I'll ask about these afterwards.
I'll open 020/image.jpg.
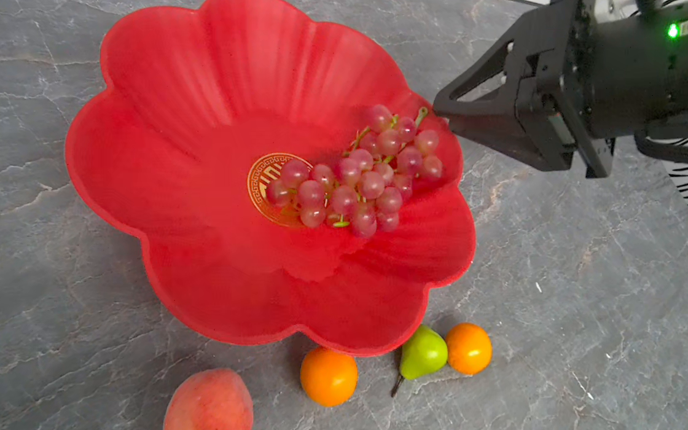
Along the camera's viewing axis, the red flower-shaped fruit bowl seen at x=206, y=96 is 29.8 centimetres out.
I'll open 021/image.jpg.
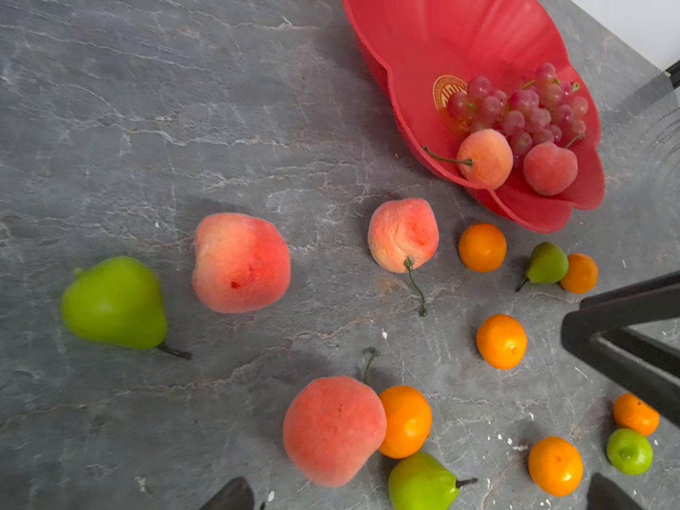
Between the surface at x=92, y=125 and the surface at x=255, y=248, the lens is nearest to the surface at x=255, y=248.
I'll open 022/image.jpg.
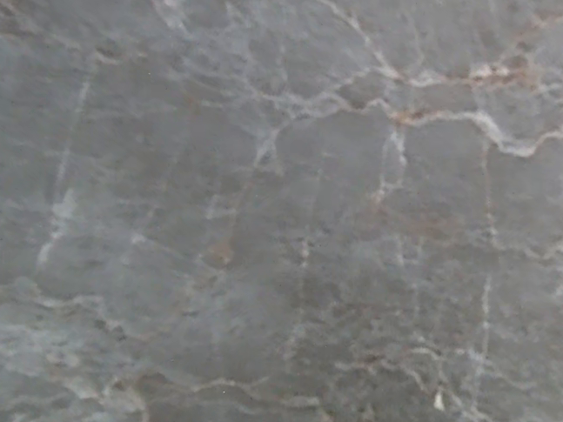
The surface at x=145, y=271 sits 10.3 centimetres from the camera.
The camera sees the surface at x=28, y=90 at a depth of 10.7 centimetres.
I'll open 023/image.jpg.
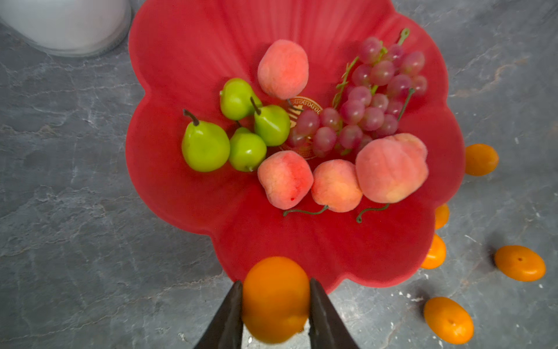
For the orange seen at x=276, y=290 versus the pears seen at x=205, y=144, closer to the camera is the orange.
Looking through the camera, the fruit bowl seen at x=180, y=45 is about 13.9 centimetres away.
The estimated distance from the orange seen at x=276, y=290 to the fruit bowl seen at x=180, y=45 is 15.9 centimetres.
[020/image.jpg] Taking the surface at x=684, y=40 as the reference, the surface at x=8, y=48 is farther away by 8.3 centimetres.
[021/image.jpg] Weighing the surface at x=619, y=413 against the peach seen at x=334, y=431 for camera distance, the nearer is the peach seen at x=334, y=431.
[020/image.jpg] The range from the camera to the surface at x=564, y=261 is 39.0 centimetres.
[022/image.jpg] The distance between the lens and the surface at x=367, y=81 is 10.0 centimetres.
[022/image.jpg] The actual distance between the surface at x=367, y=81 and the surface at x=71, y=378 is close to 6.7 centimetres.
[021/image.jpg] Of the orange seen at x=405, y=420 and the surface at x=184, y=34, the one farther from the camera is the surface at x=184, y=34.
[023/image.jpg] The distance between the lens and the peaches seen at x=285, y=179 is 13.6 centimetres.
